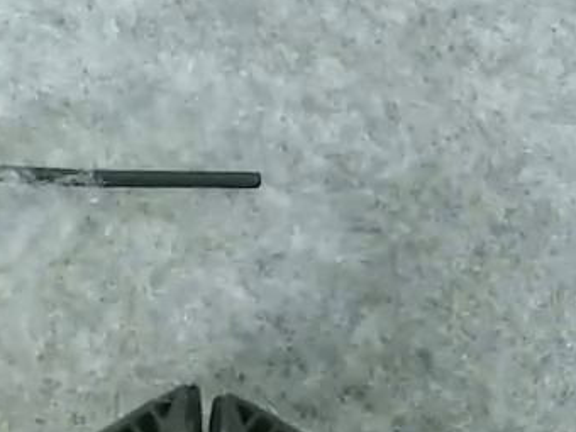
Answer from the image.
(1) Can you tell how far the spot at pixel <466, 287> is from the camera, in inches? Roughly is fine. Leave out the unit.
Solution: 8
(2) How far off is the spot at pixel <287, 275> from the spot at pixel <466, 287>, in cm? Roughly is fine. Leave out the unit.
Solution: 5
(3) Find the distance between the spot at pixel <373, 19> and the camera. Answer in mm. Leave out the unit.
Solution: 223
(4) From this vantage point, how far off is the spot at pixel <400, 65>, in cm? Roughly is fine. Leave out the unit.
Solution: 22
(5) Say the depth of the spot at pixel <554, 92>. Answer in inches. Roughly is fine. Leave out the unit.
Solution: 9
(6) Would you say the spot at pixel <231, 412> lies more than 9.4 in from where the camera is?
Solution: No.
